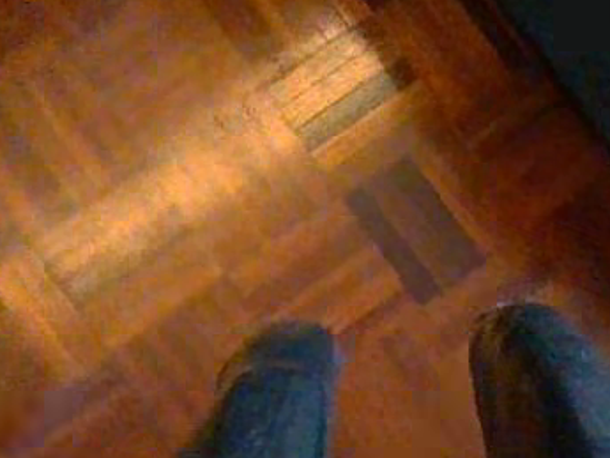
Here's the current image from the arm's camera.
Guess how far the spot at pixel column 556, row 435 is from the lens. No need to be exact.
=> 6 cm
What distance is the spot at pixel column 135, row 269 from the camera at? No need to be exact.
=> 67 cm
What's the distance to the spot at pixel column 361, row 83 from the camera position? No need to be exact.
=> 70 cm
How distant is the spot at pixel column 129, row 299 from the spot at pixel column 556, row 435? No need to be exact.
=> 64 cm
What's the camera's distance to the spot at pixel column 129, row 299? No need to be exact.
=> 67 cm
